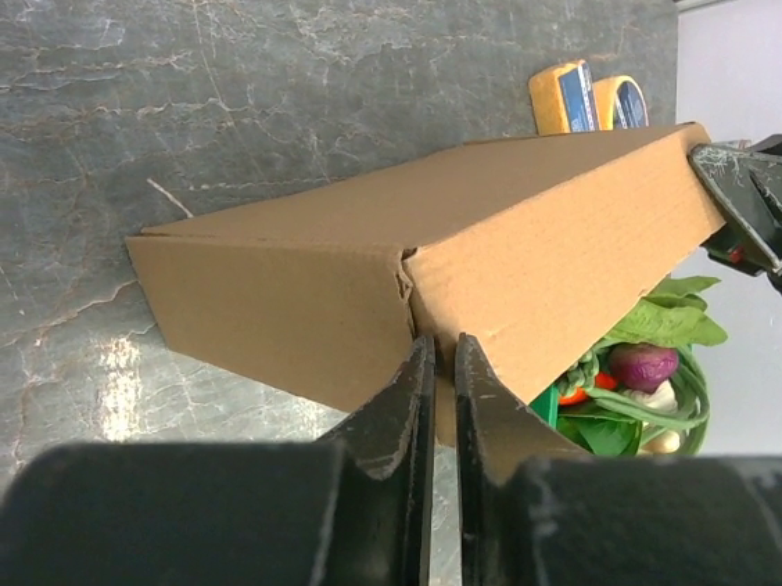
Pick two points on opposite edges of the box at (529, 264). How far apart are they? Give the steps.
Real size: about 29.6 cm
Opposite edges: (181, 352), (719, 217)
Size in the image = sqrt((719 - 181)^2 + (352 - 217)^2) = 555 px
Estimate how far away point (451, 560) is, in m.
0.452
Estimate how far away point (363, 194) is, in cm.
26.3
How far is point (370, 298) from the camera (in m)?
0.155
